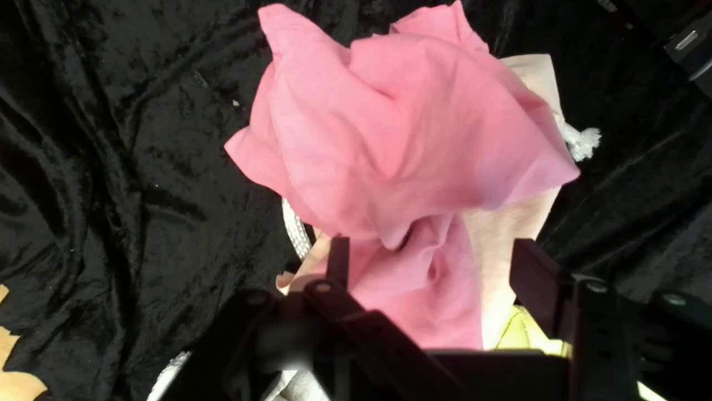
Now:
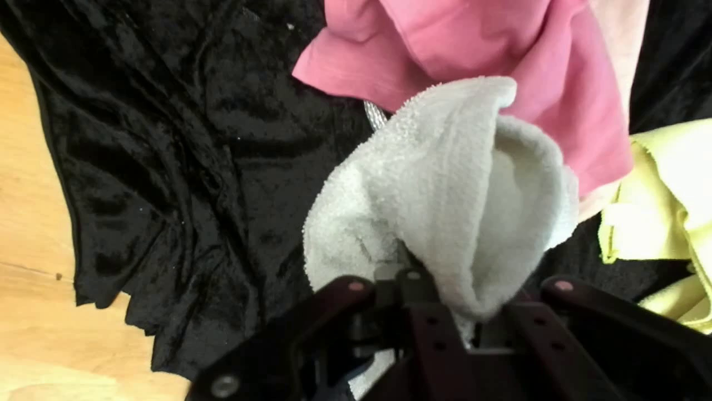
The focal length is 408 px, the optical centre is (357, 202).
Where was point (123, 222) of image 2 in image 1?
[21, 224]
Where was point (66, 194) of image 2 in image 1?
out of view
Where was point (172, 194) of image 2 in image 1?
[69, 222]
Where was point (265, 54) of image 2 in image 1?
[204, 119]
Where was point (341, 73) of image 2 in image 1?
[263, 168]
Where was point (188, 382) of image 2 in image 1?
[41, 382]
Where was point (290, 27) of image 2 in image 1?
[235, 103]
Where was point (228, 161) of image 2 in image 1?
[134, 207]
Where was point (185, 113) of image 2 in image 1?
[108, 149]
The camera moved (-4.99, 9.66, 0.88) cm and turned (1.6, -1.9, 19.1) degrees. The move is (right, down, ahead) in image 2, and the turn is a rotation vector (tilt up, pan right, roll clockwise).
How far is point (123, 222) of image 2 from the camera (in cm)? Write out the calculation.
Same point in image 1: (21, 224)
Lens distortion: small
With the camera's turn undone = (21, 224) rotated by (-1.6, 1.9, -19.1) degrees = (68, 339)
Shift in y = 339 − 222 = 117 px
Pixels from centre = 339 − 202 = 137 px
Depth = (focal length × move down − pixels from centre × move ahead) ÷ shift = (408 × 9.66 − 137 × 0.88) ÷ 117 = (3941.28 − 120.56) ÷ 117 = 3820.72 ÷ 117 = 32.7 cm
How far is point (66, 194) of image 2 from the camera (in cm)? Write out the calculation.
Same point in image 1: out of view, so can't triangulate
Depth by eye ≈ 31.2 cm
